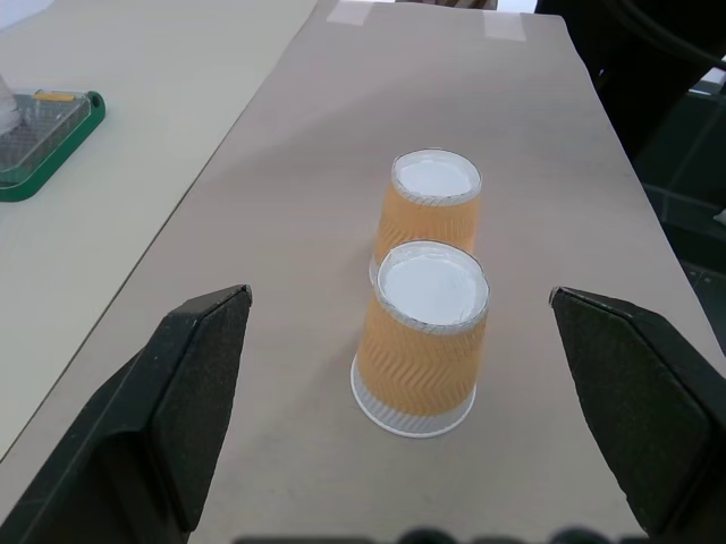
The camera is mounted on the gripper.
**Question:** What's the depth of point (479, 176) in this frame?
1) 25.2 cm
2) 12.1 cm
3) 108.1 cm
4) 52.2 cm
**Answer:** 1

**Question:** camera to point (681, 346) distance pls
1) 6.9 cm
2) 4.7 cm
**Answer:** 1

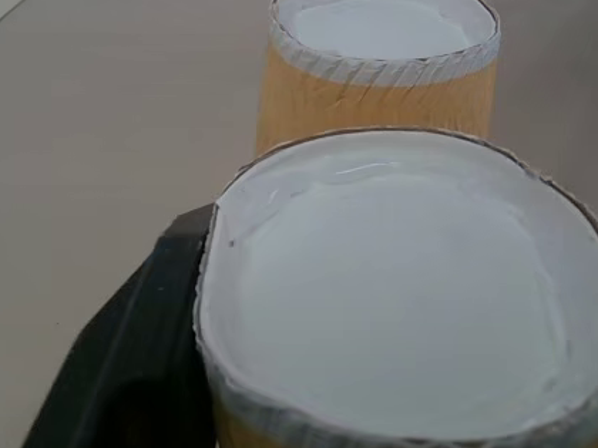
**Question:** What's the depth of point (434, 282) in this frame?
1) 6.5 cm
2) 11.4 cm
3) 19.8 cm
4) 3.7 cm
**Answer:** 1

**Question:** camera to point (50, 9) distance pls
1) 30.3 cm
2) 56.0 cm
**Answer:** 1

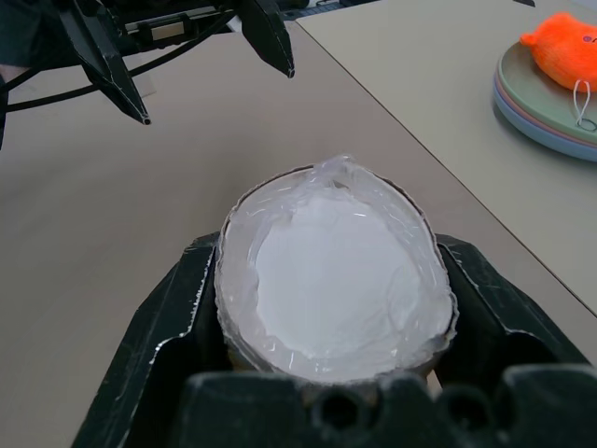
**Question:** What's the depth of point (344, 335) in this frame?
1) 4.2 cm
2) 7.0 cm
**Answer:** 2

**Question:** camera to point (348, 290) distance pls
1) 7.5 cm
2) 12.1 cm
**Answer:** 1

